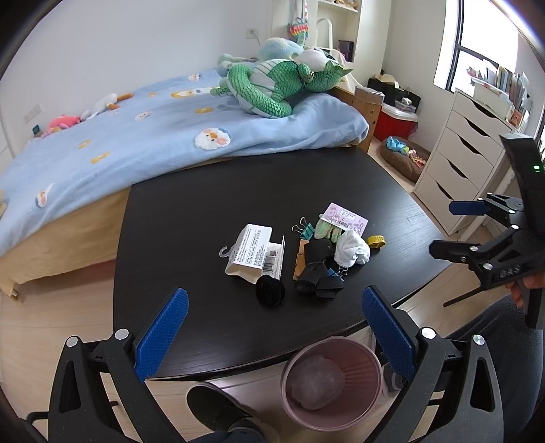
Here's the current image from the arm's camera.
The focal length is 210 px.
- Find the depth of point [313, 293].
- 25.5cm.
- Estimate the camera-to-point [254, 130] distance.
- 44.3cm.
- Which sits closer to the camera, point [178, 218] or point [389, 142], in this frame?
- Point [178, 218].
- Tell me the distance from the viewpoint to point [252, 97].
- 43.8cm.
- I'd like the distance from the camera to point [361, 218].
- 29.3cm.
